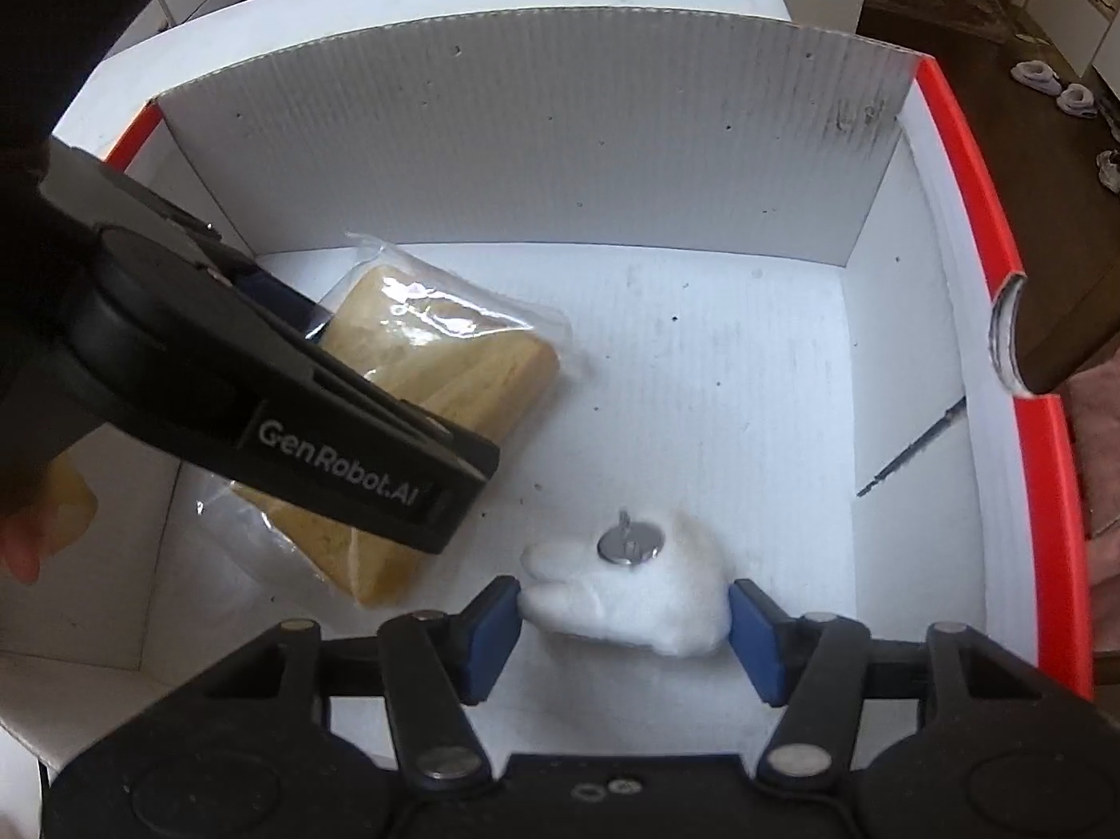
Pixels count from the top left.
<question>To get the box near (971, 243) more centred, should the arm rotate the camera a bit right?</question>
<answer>Yes.</answer>
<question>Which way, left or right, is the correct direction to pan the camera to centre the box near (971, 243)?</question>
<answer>Right.</answer>
